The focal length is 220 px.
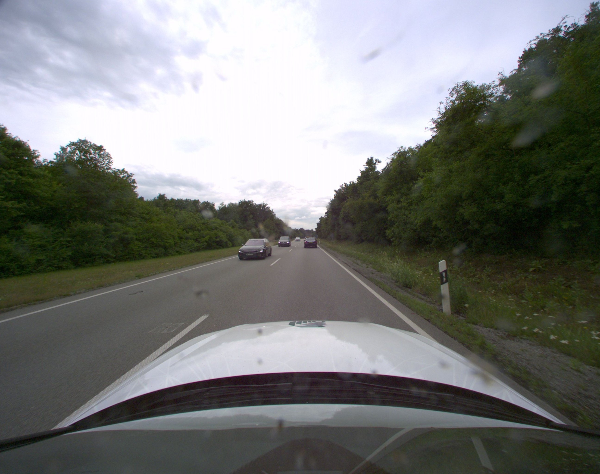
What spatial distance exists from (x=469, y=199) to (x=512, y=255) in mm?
2378

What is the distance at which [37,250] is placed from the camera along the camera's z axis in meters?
15.3

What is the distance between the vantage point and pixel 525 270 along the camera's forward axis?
22.3 ft

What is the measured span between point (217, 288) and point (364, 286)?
14.5 ft

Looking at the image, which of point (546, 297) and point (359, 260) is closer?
point (546, 297)

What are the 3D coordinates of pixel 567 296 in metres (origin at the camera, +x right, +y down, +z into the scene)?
(5.86, 1.33, 5.01)

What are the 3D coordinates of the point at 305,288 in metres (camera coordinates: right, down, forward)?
(0.03, 1.53, 6.53)

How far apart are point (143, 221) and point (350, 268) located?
1059 inches

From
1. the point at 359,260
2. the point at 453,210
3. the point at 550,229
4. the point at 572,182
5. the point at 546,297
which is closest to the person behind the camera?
the point at 546,297

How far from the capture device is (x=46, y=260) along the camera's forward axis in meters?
15.2

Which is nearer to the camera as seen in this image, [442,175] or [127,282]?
[127,282]

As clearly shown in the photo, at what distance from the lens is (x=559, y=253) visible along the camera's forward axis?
20.9ft

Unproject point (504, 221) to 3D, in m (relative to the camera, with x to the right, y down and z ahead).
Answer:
(6.62, -0.48, 7.43)

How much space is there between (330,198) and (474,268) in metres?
42.1

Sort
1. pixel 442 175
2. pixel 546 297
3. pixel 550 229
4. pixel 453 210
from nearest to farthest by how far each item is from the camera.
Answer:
pixel 546 297, pixel 550 229, pixel 453 210, pixel 442 175

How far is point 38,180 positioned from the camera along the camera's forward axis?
1836 centimetres

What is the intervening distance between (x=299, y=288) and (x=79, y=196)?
21781 millimetres

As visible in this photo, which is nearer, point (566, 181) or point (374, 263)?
point (566, 181)

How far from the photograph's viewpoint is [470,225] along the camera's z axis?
8449mm

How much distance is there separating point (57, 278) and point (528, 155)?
68.7 ft

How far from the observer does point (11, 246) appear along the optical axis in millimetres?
13455

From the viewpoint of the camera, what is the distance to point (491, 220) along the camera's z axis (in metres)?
8.39

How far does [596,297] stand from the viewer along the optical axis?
15.3ft
